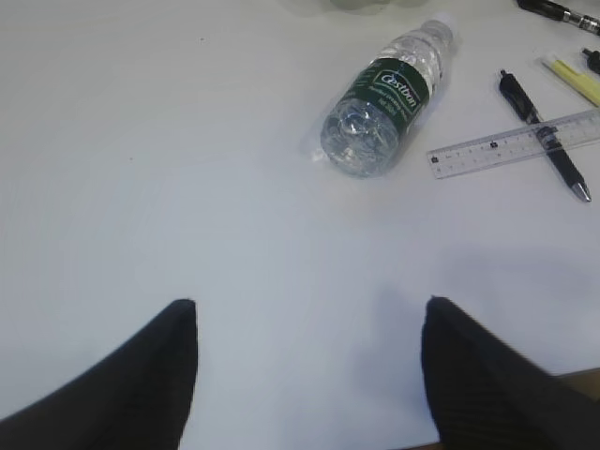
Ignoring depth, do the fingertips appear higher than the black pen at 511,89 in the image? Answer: No.
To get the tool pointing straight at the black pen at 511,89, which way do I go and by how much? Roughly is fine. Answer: In its own frame, the gripper should go toward the black pen at 511,89 by 0.19 meters right and 0.02 meters up.
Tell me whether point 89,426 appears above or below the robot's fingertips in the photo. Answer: Point 89,426 appears below the robot's fingertips in the photo.
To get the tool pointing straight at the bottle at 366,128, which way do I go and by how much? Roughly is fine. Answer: In its own frame, the gripper should go toward the bottle at 366,128 by 0.05 meters right and 0.00 meters up.
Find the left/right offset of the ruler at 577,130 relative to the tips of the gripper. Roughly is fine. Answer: To line the gripper up with the ruler at 577,130, it needs to move 0.23 meters right.
